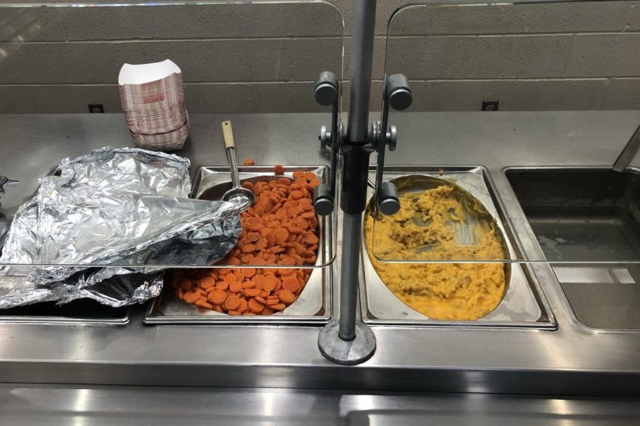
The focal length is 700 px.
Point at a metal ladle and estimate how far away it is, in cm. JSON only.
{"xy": [235, 180], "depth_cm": 148.6}
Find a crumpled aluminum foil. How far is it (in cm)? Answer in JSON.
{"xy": [106, 232], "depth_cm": 138.6}
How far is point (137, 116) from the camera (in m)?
1.536
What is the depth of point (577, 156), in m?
1.251
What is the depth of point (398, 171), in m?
1.178
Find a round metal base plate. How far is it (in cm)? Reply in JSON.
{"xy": [347, 347], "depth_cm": 131.3}
